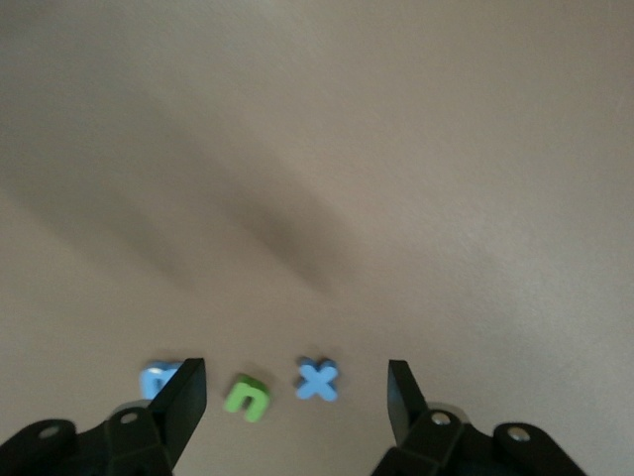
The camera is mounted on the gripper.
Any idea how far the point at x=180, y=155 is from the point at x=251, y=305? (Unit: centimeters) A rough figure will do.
Straight line: 10 cm.

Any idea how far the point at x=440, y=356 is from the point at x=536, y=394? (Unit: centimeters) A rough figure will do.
Straight line: 7 cm.

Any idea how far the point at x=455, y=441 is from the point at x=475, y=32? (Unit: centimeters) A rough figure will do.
Straight line: 19 cm.

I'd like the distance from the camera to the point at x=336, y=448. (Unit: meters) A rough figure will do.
It's roughly 0.25 m from the lens.

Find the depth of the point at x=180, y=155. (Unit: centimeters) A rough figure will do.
I'd estimate 21 cm.

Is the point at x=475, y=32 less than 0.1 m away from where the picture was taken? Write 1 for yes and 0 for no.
0

